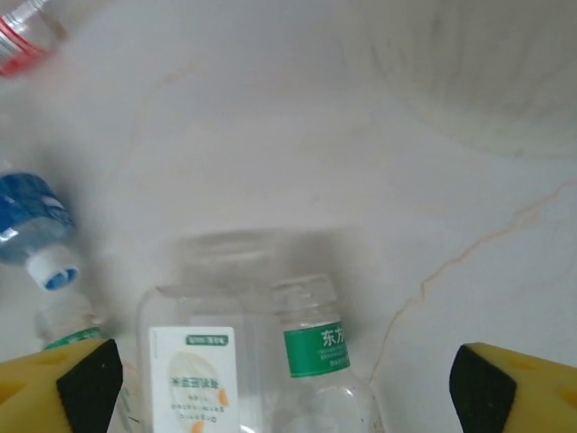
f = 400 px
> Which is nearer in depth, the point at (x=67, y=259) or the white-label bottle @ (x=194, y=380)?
The white-label bottle @ (x=194, y=380).
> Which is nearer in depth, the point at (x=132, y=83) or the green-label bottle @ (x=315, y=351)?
The green-label bottle @ (x=315, y=351).
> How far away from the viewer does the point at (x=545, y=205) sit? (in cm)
24.4 cm.
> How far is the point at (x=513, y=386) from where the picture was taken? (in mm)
71 mm.
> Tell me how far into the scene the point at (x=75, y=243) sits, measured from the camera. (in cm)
33.9 cm.
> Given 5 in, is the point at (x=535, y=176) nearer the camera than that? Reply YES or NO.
NO.
